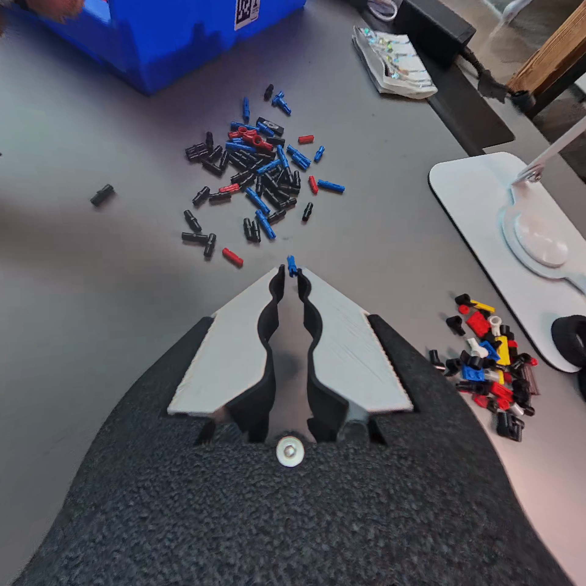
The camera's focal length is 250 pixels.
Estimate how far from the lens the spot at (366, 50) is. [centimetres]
around 28.8 centimetres
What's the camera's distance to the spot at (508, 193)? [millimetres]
around 273 millimetres
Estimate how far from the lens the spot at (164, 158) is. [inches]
around 7.2 inches
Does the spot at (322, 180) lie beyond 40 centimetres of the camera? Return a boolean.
false
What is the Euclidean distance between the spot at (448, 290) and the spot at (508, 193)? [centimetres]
around 16.6 centimetres
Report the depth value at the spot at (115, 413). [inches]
around 2.4 inches
